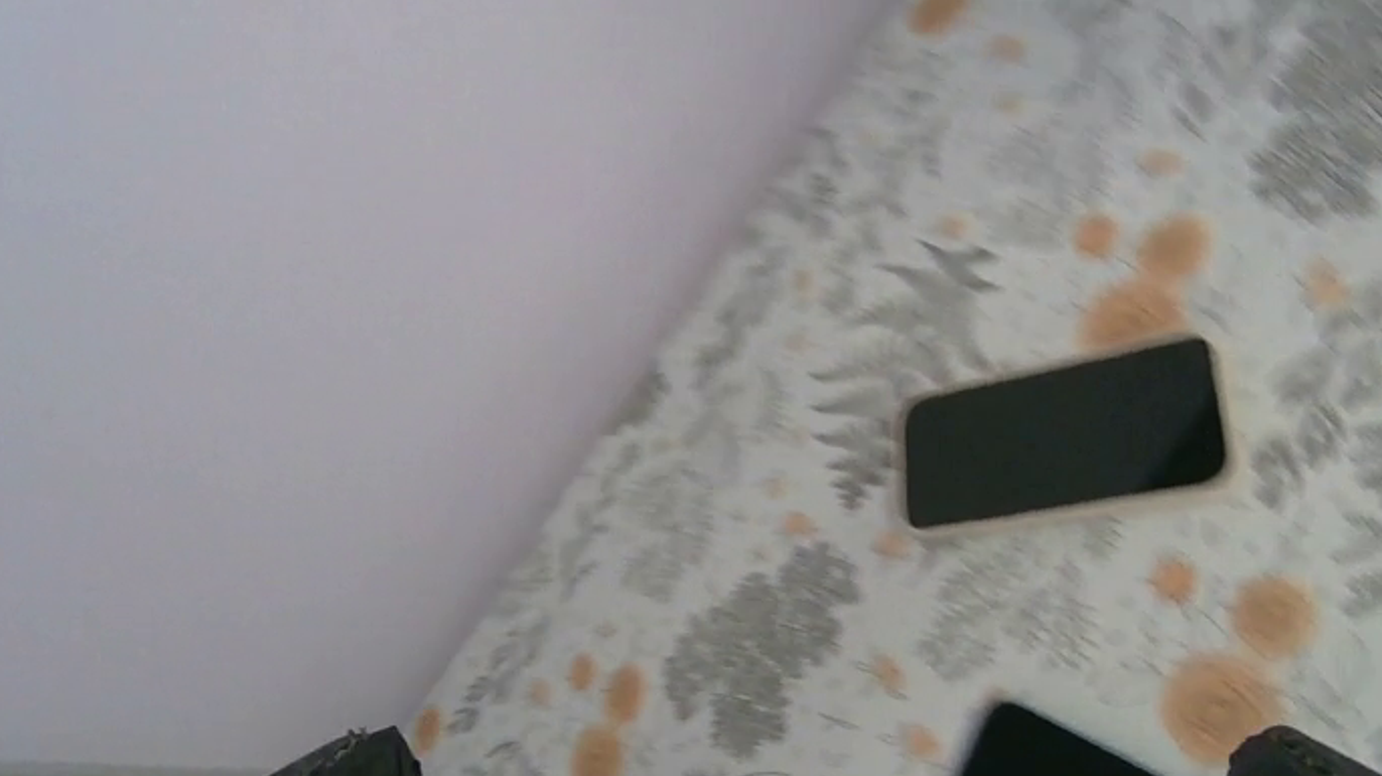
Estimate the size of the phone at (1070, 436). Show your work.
True span: about 14.4 cm
Opposite edges: (902, 467), (1221, 409)
Apparent span = sqrt((1221 - 902)^2 + (467 - 409)^2) = 324 px
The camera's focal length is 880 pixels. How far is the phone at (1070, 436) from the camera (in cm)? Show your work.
Distance from the camera = focal length * true span / apparent span = 880 * 14.4 / 324 = 39.1 cm
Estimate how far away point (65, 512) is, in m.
0.407
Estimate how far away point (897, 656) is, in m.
0.413
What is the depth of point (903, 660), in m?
0.410
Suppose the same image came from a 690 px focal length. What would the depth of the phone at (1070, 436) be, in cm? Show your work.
Distance from the camera = focal length * true span / apparent span = 690 * 14.4 / 324 = 30.7 cm
